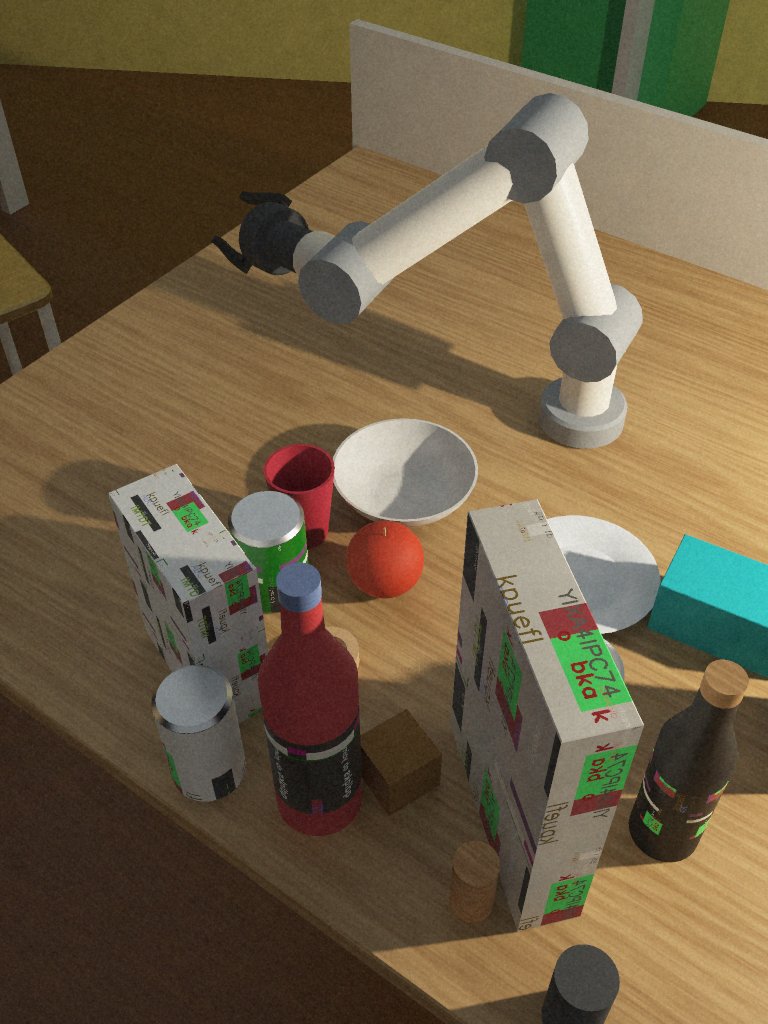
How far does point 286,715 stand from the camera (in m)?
0.766

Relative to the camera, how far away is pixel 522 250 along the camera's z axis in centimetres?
151.9

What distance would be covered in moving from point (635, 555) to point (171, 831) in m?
1.084

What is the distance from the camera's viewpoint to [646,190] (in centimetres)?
146.8

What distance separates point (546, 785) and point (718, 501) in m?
0.592

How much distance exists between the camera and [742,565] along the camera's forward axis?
3.336 ft

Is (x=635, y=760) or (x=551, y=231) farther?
(x=551, y=231)

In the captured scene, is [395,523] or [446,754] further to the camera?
[395,523]

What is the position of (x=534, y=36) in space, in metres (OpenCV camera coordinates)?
(0.497, -1.571, 3.453)

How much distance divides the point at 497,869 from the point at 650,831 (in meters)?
0.145

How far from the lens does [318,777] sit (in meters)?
0.827

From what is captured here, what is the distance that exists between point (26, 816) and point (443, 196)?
1346 mm

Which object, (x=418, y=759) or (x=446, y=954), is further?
(x=418, y=759)

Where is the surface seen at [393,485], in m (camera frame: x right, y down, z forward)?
(0.011, -0.030, 1.185)

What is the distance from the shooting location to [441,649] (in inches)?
40.73

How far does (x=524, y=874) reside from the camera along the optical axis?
78.5 cm

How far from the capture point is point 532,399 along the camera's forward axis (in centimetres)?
129.3
